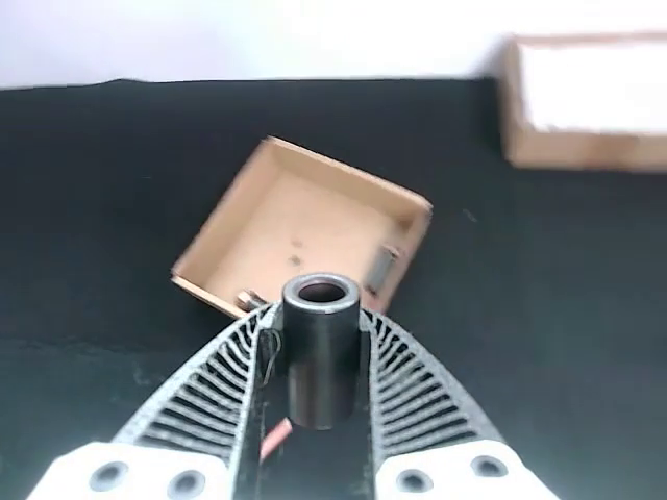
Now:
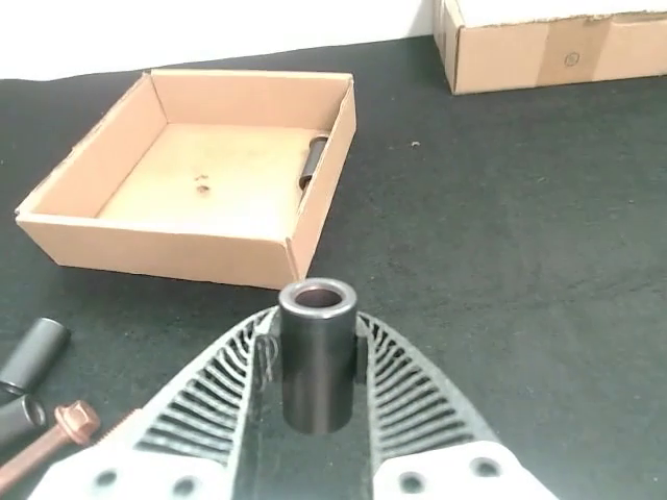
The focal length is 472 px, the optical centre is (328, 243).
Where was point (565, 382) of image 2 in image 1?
[546, 435]
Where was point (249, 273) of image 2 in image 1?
hidden
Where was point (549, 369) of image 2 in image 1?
[538, 424]
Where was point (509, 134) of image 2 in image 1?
[545, 218]
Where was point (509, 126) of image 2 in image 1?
[547, 208]
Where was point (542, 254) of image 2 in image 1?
[550, 337]
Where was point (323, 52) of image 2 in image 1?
[398, 87]
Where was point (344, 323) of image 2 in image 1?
on the gripper
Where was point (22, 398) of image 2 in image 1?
hidden
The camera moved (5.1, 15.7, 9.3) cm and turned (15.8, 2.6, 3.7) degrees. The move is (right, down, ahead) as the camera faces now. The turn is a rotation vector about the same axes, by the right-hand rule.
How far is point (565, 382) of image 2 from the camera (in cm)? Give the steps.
Match in image 1: (546, 435)
Lens distortion: small
Corrected for the turn = (546, 435) rotated by (-15.8, -2.6, -3.7) degrees = (572, 587)
Disparity in y = 587 - 382 = 205 px
Pixels from centre = 587 - 243 = 344 px
Depth = (focal length * move down - pixels from centre * move ahead) / disparity = (472 * 15.7 - 344 * 9.3) / 205 = (7410.4 - 3199.2) / 205 = 4211.2 / 205 = 20.5 cm
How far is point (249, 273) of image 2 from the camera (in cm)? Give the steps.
Match in image 1: hidden, so can't triangulate
Estimated depth: about 25.1 cm
